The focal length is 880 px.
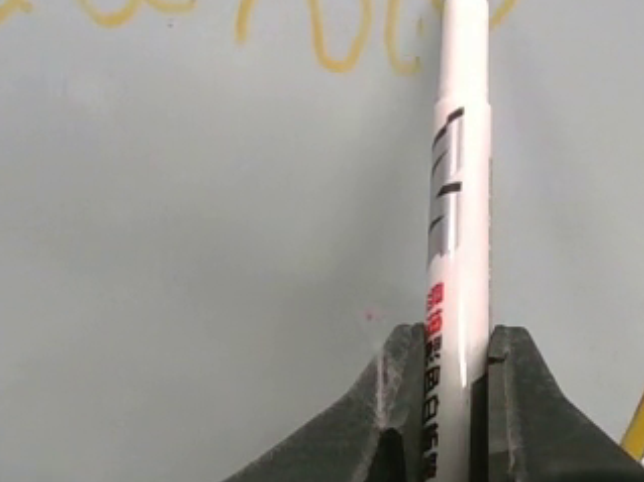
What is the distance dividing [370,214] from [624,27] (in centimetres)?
6.5

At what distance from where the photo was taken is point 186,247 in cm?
20.2

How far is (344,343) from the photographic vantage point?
0.205m

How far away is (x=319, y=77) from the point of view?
0.175 meters

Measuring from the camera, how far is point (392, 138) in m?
0.176

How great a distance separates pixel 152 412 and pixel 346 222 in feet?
0.252

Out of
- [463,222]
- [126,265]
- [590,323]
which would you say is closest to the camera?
[463,222]

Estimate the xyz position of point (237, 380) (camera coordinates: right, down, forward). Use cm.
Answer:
(-1.9, 3.3, 21.8)

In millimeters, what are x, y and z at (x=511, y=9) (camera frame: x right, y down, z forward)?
(35, -43, 159)

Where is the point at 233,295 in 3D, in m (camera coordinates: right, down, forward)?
(-0.019, 0.012, 0.205)

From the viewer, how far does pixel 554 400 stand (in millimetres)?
102

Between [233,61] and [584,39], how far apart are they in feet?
0.223

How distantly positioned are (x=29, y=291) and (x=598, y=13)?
0.467 feet

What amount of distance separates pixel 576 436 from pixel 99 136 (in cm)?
13.3

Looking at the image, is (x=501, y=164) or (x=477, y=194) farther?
(x=501, y=164)

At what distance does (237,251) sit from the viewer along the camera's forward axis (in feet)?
0.653

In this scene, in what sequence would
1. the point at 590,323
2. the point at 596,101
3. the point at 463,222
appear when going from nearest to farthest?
the point at 463,222
the point at 596,101
the point at 590,323

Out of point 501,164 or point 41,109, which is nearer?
point 501,164

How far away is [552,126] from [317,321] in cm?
7.1

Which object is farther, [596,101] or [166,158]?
[166,158]

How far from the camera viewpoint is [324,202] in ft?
0.616

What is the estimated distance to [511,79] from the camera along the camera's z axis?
0.165 metres

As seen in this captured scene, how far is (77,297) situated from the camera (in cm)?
21.6
